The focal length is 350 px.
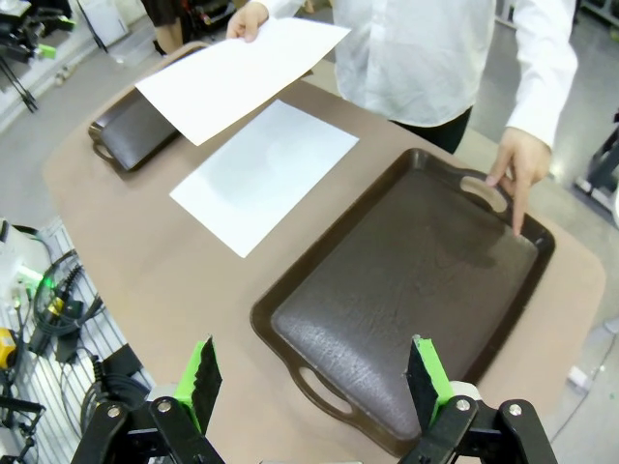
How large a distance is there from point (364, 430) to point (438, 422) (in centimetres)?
32.7

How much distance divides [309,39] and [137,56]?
10.148 feet

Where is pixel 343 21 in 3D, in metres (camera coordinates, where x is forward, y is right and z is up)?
(0.612, 0.065, 0.450)

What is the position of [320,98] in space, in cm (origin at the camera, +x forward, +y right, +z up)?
(68.0, 1.8, 29.8)

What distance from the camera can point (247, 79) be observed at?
18.21 inches

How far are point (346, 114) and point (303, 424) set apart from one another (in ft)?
1.784

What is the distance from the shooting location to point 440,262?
0.471 meters

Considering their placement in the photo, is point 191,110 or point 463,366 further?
point 191,110

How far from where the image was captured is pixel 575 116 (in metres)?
1.659

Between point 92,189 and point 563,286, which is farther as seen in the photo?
point 92,189

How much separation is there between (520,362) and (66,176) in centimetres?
99.2

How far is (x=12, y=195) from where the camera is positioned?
215.9 cm

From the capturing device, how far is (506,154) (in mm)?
409

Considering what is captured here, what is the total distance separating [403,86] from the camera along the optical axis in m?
0.650

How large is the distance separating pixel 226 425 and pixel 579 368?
135.3 centimetres

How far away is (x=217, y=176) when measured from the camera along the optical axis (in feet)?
2.016

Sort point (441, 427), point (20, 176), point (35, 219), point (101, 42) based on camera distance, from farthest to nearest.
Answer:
point (101, 42)
point (20, 176)
point (35, 219)
point (441, 427)

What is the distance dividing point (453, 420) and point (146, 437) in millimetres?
87

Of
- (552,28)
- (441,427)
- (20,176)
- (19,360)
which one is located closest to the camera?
(441,427)

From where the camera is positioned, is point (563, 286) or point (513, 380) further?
point (563, 286)

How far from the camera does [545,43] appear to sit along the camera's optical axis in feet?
1.213

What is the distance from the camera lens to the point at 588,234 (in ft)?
4.266

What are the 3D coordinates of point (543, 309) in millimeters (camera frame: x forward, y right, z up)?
(418, 331, -97)
